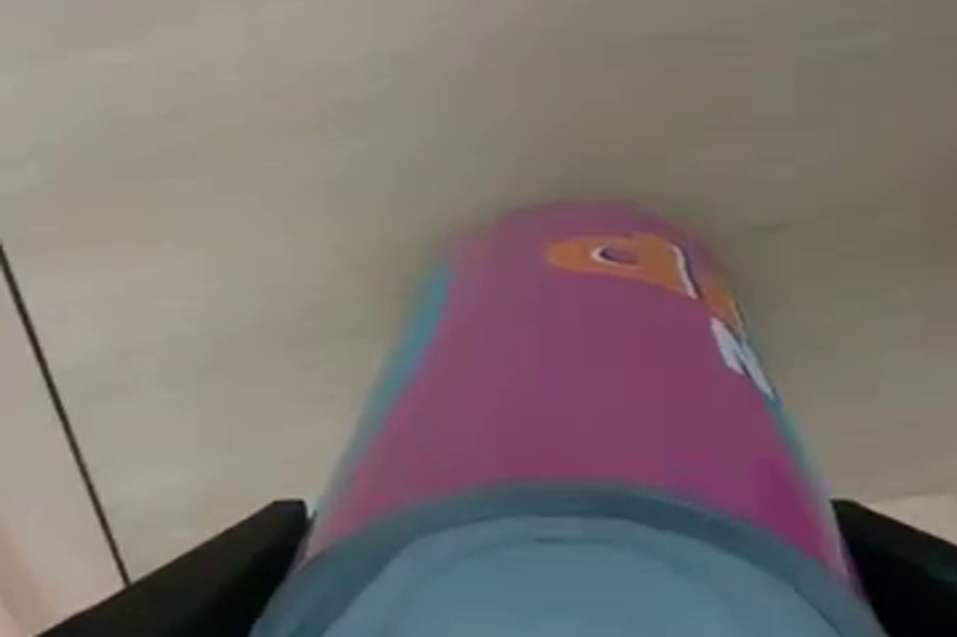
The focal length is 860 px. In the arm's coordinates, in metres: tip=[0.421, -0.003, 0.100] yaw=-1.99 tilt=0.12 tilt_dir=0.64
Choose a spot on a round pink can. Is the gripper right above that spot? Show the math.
Round pink can: at (574, 475)
Going straight down, the gripper lands at: (573, 527)
Gap right in the image ≈ 0.001 m
Gap up in the image ≈ 0.023 m
Image right, in the arm's axes = (cos(yaw), sin(yaw)) = (cos(-1.99), sin(-1.99)) = (-0.407, -0.913)
Image up, in the arm's axes = (-sin(yaw), cos(yaw)) = (0.913, -0.407)
Move = gap right × image right + gap up × image up = 0.001 × (-0.407, -0.913) + 0.023 × (0.913, -0.407) = (0.021, -0.010) m
Target = tip + move = (0.421, -0.003) + (0.021, -0.010) = (0.442, -0.013) m
Distance to move = √(0.021² + (-0.010)²) = 0.023 m
Lined up (within 0.02 m)? 0.023 ≥ 0.02, so no
